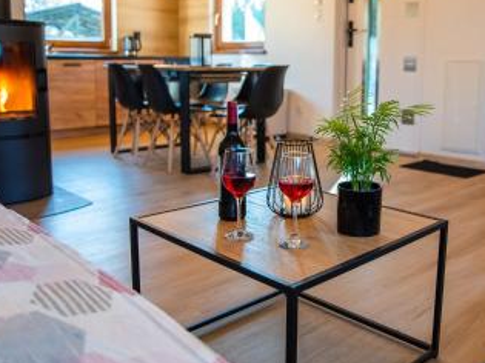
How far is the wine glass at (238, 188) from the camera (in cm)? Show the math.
Opposite edges: (238, 146), (238, 240)
Actual size ≈ 22.8 cm
Size in pixels = 240 − 146 = 94 px
Focal length ≈ 550 px
Depth = focal length × actual size ÷ size in pixels = 550 × 22.8 ÷ 94 = 133.4 cm
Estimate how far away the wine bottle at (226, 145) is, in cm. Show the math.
Opposite edges: (230, 101), (232, 221)
Actual size ≈ 33.8 cm
Size in pixels = √((232 − 230)² + (221 − 101)²) = 120 px
Depth = focal length × actual size ÷ size in pixels = 550 × 33.8 ÷ 120 = 154.9 cm
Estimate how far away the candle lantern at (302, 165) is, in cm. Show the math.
Opposite edges: (289, 137), (289, 217)
Actual size ≈ 22.4 cm
Size in pixels = 217 − 137 = 80 px
Depth = focal length × actual size ÷ size in pixels = 550 × 22.4 ÷ 80 = 154.0 cm
